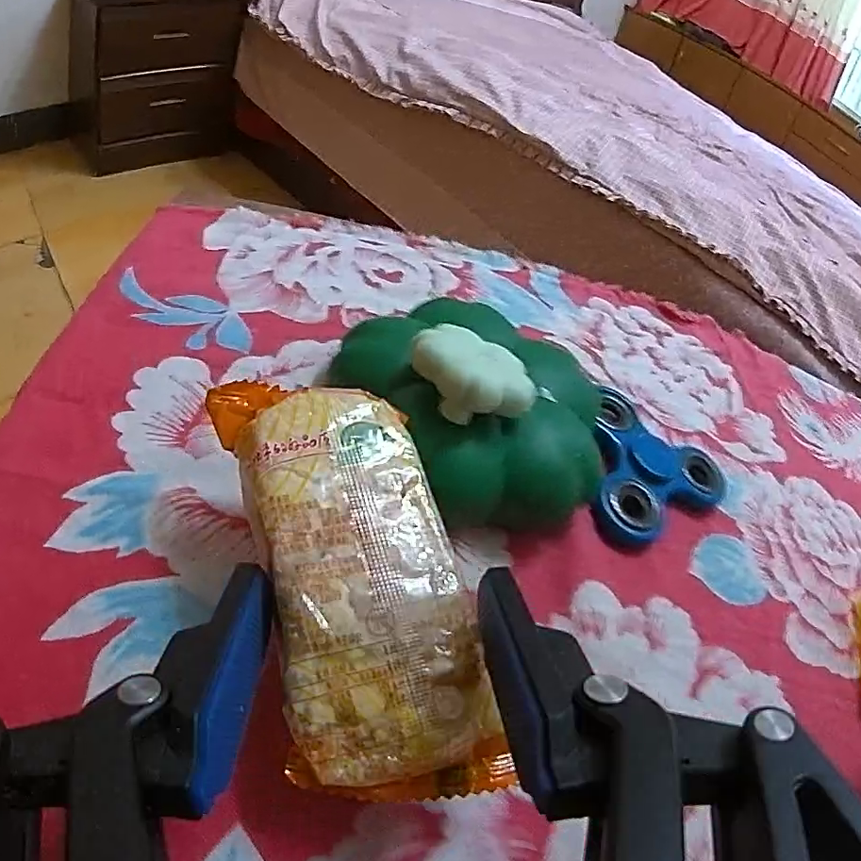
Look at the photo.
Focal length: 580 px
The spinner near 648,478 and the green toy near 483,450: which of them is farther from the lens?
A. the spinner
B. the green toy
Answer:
A. the spinner
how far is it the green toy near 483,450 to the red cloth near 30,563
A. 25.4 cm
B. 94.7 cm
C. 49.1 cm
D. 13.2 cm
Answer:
D. 13.2 cm
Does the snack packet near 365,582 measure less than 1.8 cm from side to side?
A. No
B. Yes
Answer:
A. No
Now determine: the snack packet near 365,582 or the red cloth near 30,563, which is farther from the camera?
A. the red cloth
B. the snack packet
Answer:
A. the red cloth
